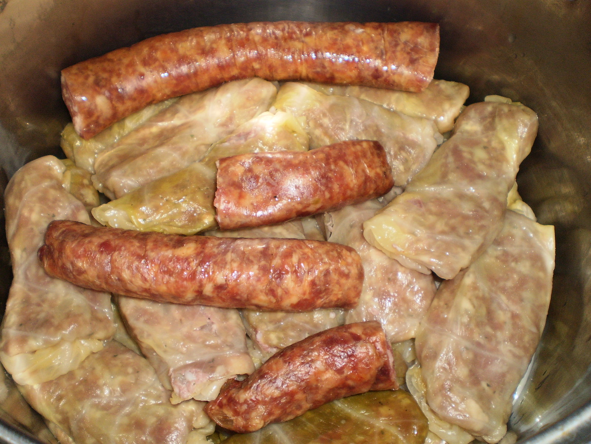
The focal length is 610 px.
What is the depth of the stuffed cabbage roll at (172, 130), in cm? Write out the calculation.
Opposite edges: (98, 190), (263, 79)
Actual span ≈ 10.4 cm
Span in the image = sqrt((263 - 98)^2 + (190 - 79)^2) = 199 px
Distance from the camera = focal length * actual span / span in the image = 610 * 10.4 / 199 = 31.9 cm
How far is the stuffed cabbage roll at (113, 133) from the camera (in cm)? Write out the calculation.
Opposite edges: (91, 173), (178, 97)
Actual span ≈ 6.3 cm
Span in the image = sqrt((178 - 91)^2 + (173 - 97)^2) = 116 px
Distance from the camera = focal length * actual span / span in the image = 610 * 6.3 / 116 = 33.1 cm
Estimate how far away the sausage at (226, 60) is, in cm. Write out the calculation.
Opposite edges: (62, 93), (438, 41)
Actual span ≈ 19.3 cm
Span in the image = sqrt((438 - 62)^2 + (93 - 41)^2) = 380 px
Distance from the camera = focal length * actual span / span in the image = 610 * 19.3 / 380 = 31.0 cm
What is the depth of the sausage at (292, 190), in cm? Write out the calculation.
Opposite edges: (213, 201), (392, 175)
Actual span ≈ 8.6 cm
Span in the image = sqrt((392 - 213)^2 + (201 - 175)^2) = 181 px
Distance from the camera = focal length * actual span / span in the image = 610 * 8.6 / 181 = 29.0 cm
